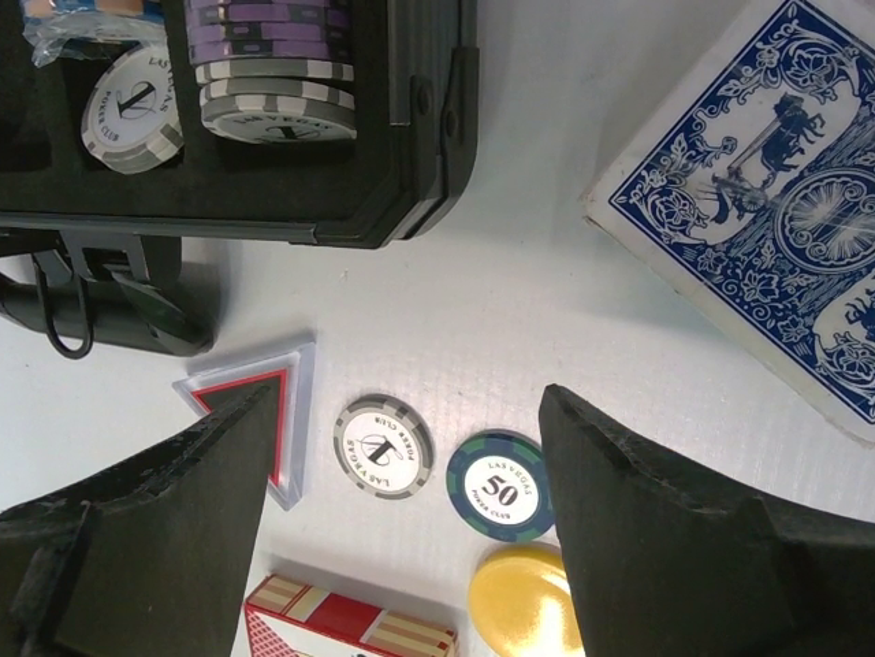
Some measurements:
The yellow round button: left or right of the hand?
[A] left
[B] right
[B] right

